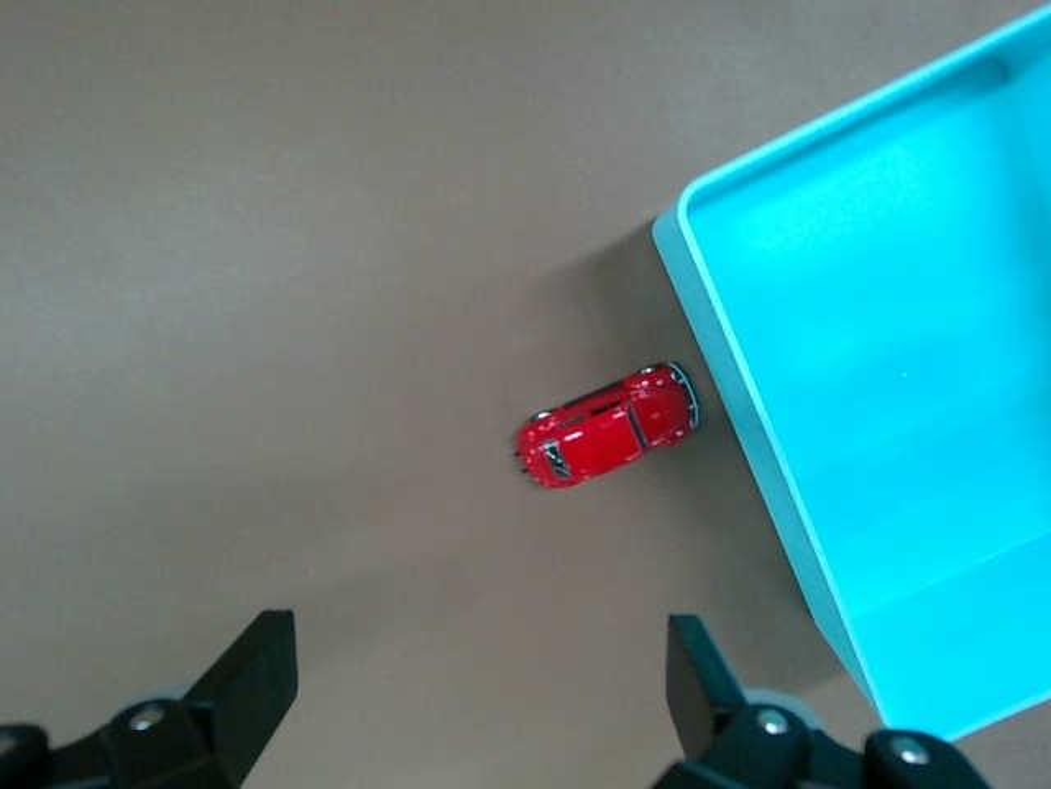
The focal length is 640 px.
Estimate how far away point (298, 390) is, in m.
0.383
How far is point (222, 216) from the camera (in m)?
0.359
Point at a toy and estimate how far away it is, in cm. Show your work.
Pixel: (606, 426)
Endpoints: (522, 464), (694, 391)
Span in the image = √((694 - 522)² + (464 - 391)²) = 187 px
Real span ≈ 11.2 cm
Depth = focal length · real span / span in the image = 640 · 11.2 / 187 = 38.3 cm
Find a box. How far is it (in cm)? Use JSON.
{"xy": [885, 396], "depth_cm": 40.0}
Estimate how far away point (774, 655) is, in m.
0.438
